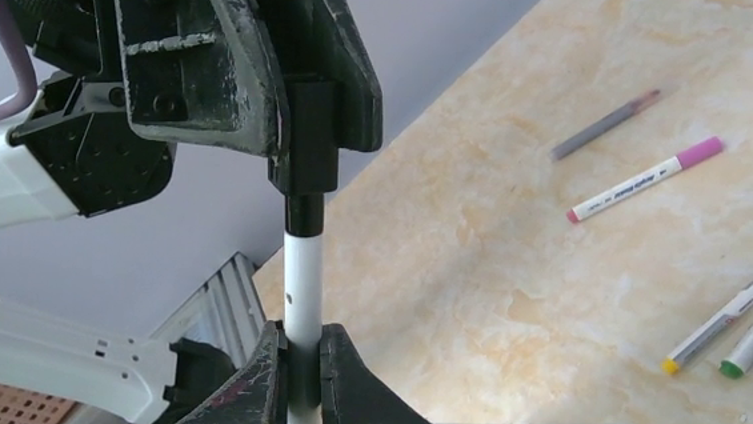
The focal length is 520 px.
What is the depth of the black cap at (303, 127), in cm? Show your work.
True size: about 2.2 cm
Opposite edges: (303, 78), (303, 195)
Apparent size = 195 - 78 = 117 px
Distance from the camera = focal length * true size / apparent size = 520 * 2.2 / 117 = 9.8 cm
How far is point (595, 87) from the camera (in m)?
0.52
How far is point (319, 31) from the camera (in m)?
0.11
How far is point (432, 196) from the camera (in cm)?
59.0
